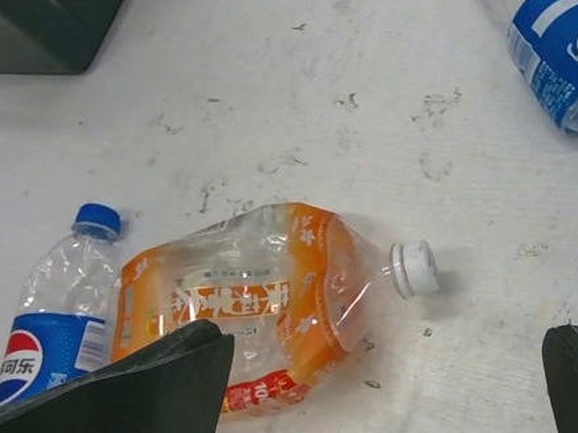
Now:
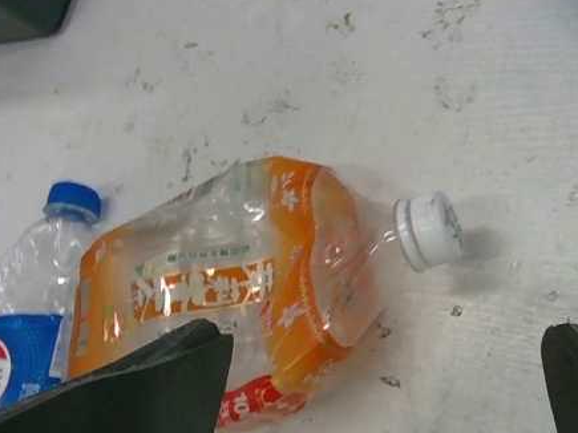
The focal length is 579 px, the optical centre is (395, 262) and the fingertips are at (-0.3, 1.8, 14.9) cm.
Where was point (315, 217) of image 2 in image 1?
[328, 251]
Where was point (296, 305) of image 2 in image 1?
[312, 317]
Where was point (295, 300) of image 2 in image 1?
[311, 313]
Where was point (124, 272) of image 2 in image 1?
[164, 283]
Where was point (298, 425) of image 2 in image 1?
[293, 417]
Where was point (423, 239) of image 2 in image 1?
[411, 275]
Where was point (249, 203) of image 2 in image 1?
[271, 237]
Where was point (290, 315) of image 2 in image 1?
[306, 324]
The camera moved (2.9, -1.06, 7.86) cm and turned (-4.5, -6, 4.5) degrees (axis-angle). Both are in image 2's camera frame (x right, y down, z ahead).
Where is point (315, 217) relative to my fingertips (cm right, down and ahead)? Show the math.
Match in image 1: (328, 251)
Lens distortion: small
Without the rotation = (328, 251) rotated by (4.5, 6, -4.5) degrees = (386, 208)
Disparity in x = 386 - 315 = 71 px
Pixels from centre = 386 - 395 = -9 px
Depth = (focal length · move right - pixels from centre · move ahead) / disparity = (579 · 2.9 - (-9) · 7.86) / 71 = (1679.1 - (-70.74)) / 71 = 1749.84 / 71 = 24.6 cm
Right of the camera = (x - centre x) · depth / focal length = (315 - 395) · 24.6 / 579 = -3.4 cm
Down from the camera = (y - centre y) · depth / focal length = (217 - 262) · 24.6 / 579 = -1.9 cm
Offset = (right, down, depth) - fingertips = (-3.4, -1.9, 24.6) - (-0.3, 1.8, 14.9) = (-3.1, -3.7, 9.7) cm
Between the fingers? no
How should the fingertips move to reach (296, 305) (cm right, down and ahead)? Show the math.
Match in image 1: (312, 317)
Lens distortion: small
Without the rotation = (312, 317) rotated by (4.5, 6, -4.5) degrees = (376, 275)
Disparity in x = 376 - 296 = 80 px
Pixels from centre = 376 - 395 = -19 px
Depth = (focal length · move right - pixels from centre · move ahead) / disparity = (579 · 2.9 - (-19) · 7.86) / 80 = (1679.1 - (-149.34)) / 80 = 1828.44 / 80 = 22.9 cm
Right of the camera = (x - centre x) · depth / focal length = (296 - 395) · 22.9 / 579 = -3.9 cm
Down from the camera = (y - centre y) · depth / focal length = (305 - 262) · 22.9 / 579 = 1.7 cm
Offset = (right, down, depth) - fingertips = (-3.9, 1.7, 22.9) - (-0.3, 1.8, 14.9) = (-3.6, -0.1, 8.0) cm
Between the fingers? no
